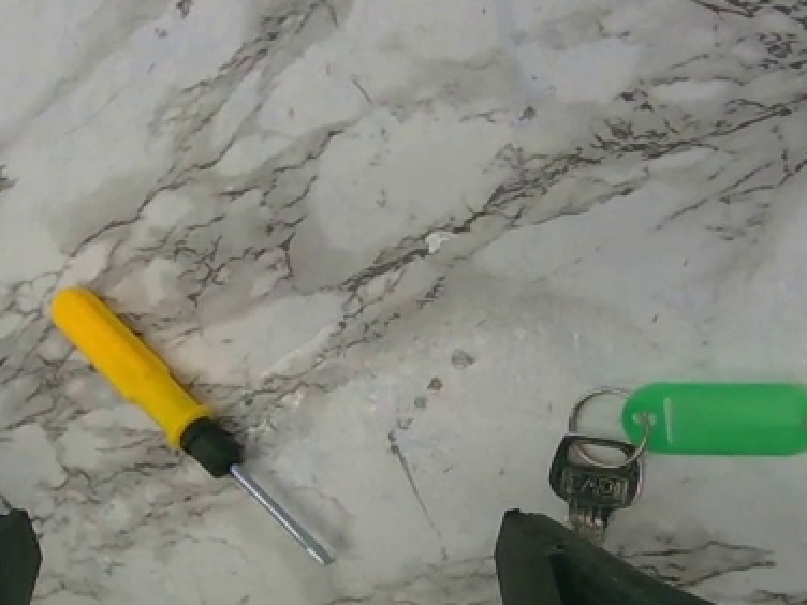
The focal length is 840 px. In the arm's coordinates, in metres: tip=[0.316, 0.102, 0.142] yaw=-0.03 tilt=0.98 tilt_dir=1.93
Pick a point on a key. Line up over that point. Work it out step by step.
Key: pixel (595, 492)
Where the gripper would land: (483, 488)
Offset right in the picture ≈ 0.033 m
Offset up in the picture ≈ -0.001 m
Picture right, in the arm's axes = (cos(yaw), sin(yaw)) = (cos(-0.03), sin(-0.03)) = (1.000, -0.030)
Picture up, in the arm's axes = (-sin(yaw), cos(yaw)) = (0.030, 1.000)
Move = offset right · picture right + offset up · picture up = 0.033 · (1.000, -0.030) + (-0.001) · (0.030, 1.000) = (0.033, -0.002) m
Target = tip + move = (0.316, 0.102) + (0.033, -0.002) = (0.349, 0.100) m
Length of the move = √(0.033² + (-0.002)²) = 0.033 m
Lined up to begin with (within 0.02 m)? 0.033 ≥ 0.02, so no
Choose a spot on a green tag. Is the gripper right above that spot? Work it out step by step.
Green tag: pixel (696, 417)
Where the gripper would land: (483, 488)
Offset right in the picture ≈ 0.060 m
Offset up in the picture ≈ 0.020 m
Picture right, in the arm's axes = (cos(yaw), sin(yaw)) = (cos(-0.03), sin(-0.03)) = (1.000, -0.030)
Picture up, in the arm's axes = (-sin(yaw), cos(yaw)) = (0.030, 1.000)
Move = offset right · picture right + offset up · picture up = 0.060 · (1.000, -0.030) + 0.020 · (0.030, 1.000) = (0.061, 0.018) m
Target = tip + move = (0.316, 0.102) + (0.061, 0.018) = (0.377, 0.120) m
Length of the move = √(0.061² + 0.018²) = 0.064 m
Lined up (within 0.02 m)? 0.064 ≥ 0.02, so no
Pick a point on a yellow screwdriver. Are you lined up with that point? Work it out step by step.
Yellow screwdriver: pixel (89, 322)
Where the gripper would land: (483, 488)
Offset right in the picture ≈ -0.142 m
Offset up in the picture ≈ 0.060 m
Picture right, in the arm's axes = (cos(yaw), sin(yaw)) = (cos(-0.03), sin(-0.03)) = (1.000, -0.030)
Picture up, in the arm's axes = (-sin(yaw), cos(yaw)) = (0.030, 1.000)
Move = offset right · picture right + offset up · picture up = -0.142 · (1.000, -0.030) + 0.060 · (0.030, 1.000) = (-0.140, 0.064) m
Target = tip + move = (0.316, 0.102) + (-0.140, 0.064) = (0.176, 0.166) m
Length of the move = √((-0.140)² + 0.064²) = 0.154 m
Lined up (within 0.02 m)? 0.154 ≥ 0.02, so no
